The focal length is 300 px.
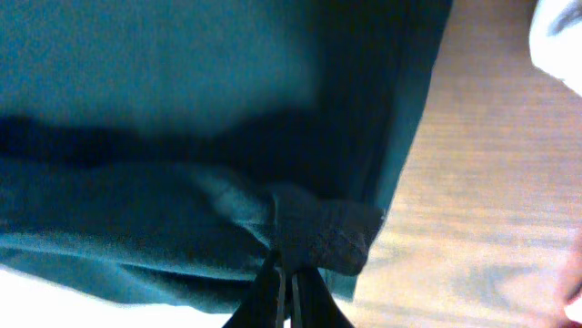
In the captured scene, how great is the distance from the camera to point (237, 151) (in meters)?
0.140

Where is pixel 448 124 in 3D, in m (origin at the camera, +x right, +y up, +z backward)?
(0.070, 0.017, -0.127)

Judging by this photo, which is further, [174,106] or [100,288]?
[100,288]

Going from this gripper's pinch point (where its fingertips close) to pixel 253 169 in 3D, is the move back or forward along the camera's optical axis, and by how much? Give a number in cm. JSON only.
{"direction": "forward", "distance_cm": 4.9}

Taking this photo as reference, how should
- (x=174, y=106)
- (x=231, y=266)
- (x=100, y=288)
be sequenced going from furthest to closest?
1. (x=100, y=288)
2. (x=231, y=266)
3. (x=174, y=106)

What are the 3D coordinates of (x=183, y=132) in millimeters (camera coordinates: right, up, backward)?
(-49, 14, -137)

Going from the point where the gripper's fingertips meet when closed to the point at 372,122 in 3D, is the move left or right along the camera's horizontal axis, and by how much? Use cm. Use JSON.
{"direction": "right", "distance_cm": 3.7}

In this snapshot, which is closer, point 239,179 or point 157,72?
point 157,72

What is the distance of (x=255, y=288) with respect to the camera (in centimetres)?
6.8

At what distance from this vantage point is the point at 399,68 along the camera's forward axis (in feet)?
0.382

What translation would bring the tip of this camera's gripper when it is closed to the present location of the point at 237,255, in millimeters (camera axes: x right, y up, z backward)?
(-26, -13, -57)

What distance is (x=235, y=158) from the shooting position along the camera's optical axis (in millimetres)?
141

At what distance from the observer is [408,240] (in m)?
0.162

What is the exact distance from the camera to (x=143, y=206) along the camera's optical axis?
6.05 inches

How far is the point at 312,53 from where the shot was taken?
116 millimetres

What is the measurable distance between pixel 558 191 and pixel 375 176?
0.088m

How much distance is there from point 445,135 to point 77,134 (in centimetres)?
17.2

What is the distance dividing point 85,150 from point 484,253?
0.218m

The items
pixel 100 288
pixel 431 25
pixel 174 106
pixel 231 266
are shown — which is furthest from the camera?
pixel 100 288

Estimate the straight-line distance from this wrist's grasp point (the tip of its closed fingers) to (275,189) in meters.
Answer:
0.054

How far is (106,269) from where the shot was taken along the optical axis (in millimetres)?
185

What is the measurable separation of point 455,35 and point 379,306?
6.44 inches

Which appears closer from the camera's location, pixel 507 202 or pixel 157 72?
pixel 157 72

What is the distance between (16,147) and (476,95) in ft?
0.716

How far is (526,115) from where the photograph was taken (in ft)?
0.402

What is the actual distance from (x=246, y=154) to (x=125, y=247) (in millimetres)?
84

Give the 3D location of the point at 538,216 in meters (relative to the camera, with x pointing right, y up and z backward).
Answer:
(0.126, -0.027, -0.148)
